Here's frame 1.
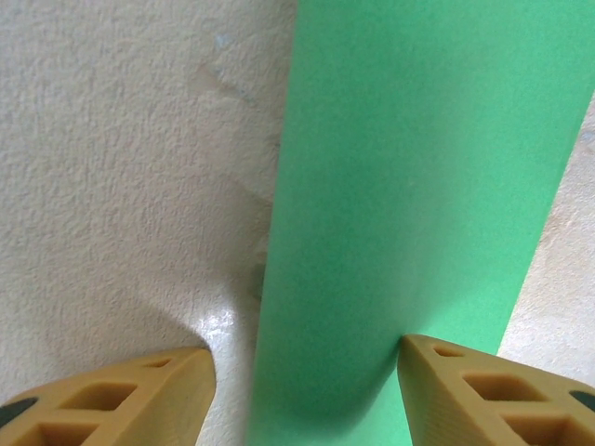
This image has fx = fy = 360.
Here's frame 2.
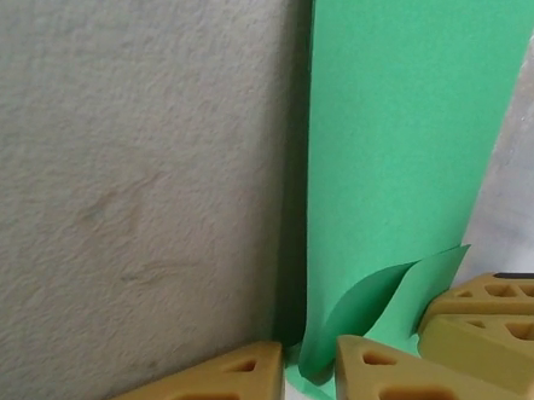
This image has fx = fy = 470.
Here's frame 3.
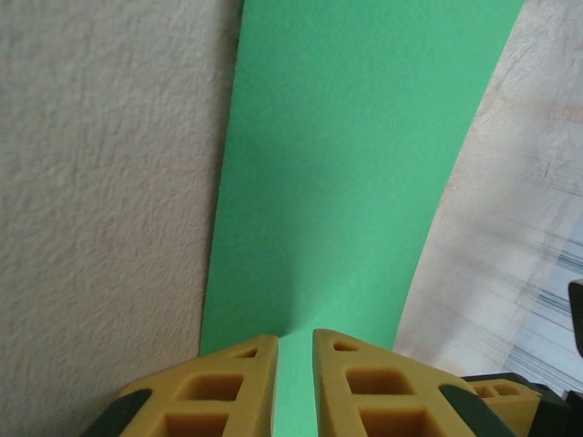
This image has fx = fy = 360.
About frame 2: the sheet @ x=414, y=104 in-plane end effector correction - 0.024 metres to the right and 0.043 metres up
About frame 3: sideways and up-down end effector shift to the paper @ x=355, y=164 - 0.016 metres to the right and 0.045 metres up
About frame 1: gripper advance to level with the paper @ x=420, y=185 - 0.009 metres
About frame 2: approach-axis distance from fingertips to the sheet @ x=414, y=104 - 0.031 metres
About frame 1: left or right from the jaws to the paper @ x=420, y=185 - right
